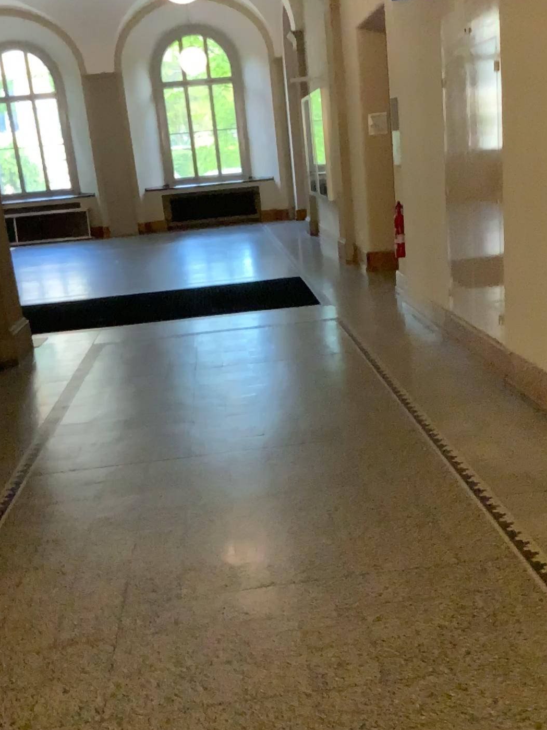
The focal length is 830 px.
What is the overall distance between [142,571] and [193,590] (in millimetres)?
271

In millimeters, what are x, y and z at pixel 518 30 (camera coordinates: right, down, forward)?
(1251, -1708, 4249)

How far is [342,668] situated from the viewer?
2.41 meters

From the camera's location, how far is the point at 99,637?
269cm

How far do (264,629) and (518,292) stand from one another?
108 inches

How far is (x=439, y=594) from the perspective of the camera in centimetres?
274

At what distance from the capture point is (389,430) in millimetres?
4304

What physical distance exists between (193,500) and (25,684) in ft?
4.34

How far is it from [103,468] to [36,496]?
1.25ft

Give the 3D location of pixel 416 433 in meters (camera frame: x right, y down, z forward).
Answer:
(0.72, 0.35, 4.21)

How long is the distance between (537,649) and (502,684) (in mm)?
200

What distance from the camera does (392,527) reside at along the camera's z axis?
325 centimetres

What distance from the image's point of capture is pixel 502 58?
455 centimetres

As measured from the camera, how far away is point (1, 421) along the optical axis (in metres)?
5.03

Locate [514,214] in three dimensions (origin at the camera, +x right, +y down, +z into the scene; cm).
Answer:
(133, -83, 458)

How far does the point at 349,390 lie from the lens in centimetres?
498

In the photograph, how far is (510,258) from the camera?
184 inches
